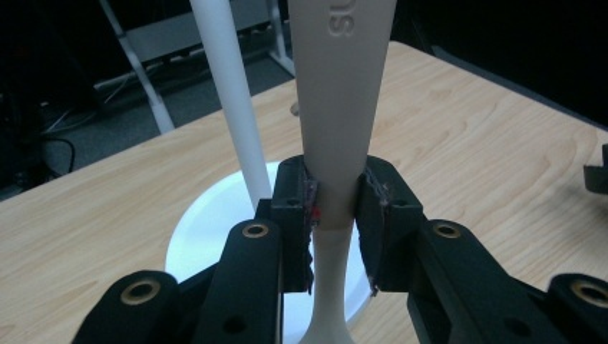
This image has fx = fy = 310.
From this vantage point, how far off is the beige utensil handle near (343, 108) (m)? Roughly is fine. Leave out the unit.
0.08
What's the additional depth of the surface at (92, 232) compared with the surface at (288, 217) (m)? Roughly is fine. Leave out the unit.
0.27
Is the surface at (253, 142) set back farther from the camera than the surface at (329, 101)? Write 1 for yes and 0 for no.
1
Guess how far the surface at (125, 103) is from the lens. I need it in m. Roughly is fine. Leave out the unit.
1.58
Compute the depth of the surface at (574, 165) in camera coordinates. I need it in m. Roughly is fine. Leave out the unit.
0.34
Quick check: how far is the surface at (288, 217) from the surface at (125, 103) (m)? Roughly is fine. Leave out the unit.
1.80
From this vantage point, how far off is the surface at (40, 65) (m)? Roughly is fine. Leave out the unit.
1.36
